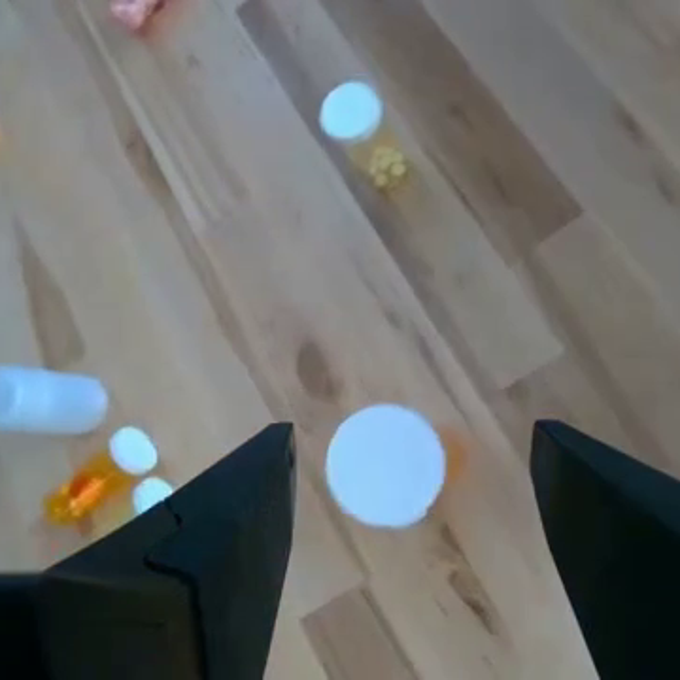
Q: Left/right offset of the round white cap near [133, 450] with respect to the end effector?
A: left by 13.4 cm
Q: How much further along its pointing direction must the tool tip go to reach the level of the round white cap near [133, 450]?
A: 18.6 cm
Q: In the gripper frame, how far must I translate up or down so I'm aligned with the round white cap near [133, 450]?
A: down by 11.2 cm
